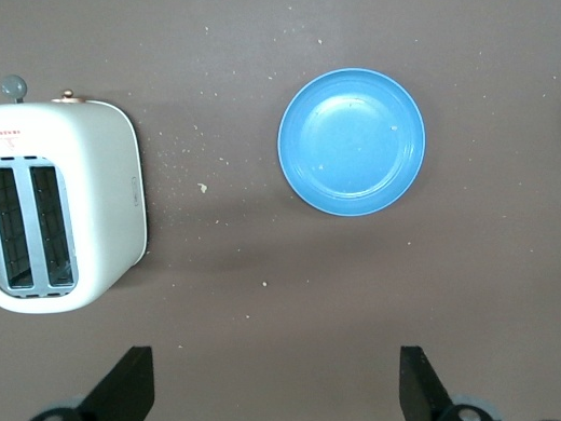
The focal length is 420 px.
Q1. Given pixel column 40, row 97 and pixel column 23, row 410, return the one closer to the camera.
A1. pixel column 40, row 97

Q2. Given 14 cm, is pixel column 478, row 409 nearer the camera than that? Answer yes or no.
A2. yes

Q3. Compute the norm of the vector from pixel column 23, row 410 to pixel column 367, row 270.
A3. 57.3 cm

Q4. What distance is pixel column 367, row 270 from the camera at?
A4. 62.1 cm

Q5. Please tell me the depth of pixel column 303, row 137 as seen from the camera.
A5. 56.8 cm

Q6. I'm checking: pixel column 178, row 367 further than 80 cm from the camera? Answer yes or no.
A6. no

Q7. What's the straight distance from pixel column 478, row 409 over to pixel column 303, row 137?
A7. 48.8 cm

